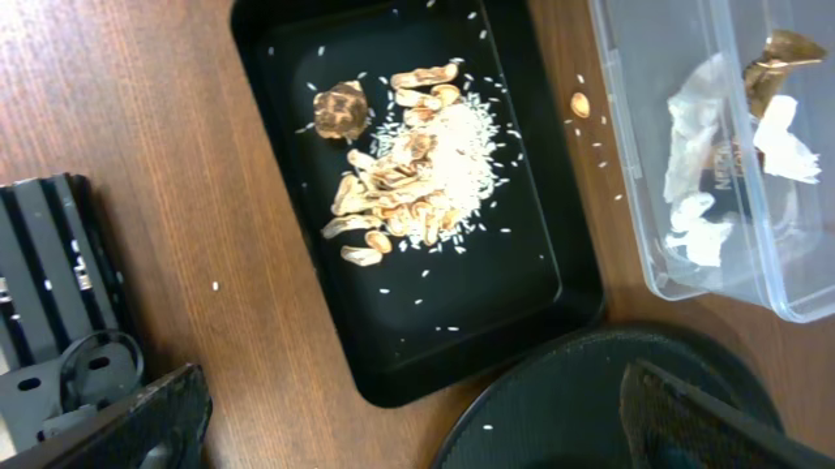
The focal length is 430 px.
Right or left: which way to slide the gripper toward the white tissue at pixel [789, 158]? right
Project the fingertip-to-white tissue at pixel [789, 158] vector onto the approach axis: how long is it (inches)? ~10.8in
